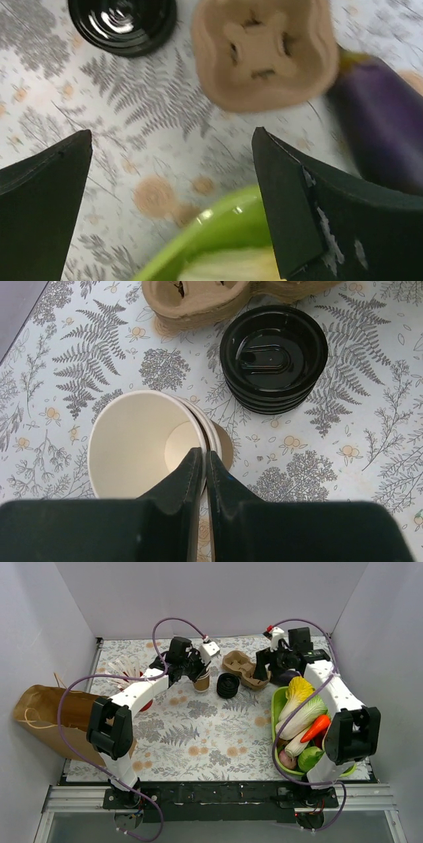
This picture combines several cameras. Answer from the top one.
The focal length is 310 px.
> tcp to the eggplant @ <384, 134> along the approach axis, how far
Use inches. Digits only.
1.8
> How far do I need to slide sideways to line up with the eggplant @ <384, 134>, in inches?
right: 6.2
